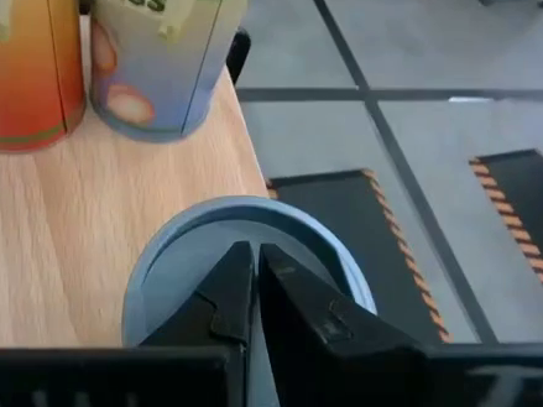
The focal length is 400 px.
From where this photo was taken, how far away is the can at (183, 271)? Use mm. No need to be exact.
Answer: 118 millimetres
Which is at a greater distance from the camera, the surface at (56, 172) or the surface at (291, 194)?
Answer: The surface at (291, 194)
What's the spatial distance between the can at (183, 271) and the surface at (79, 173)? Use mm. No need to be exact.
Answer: 98 millimetres
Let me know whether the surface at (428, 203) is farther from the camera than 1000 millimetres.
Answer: Yep
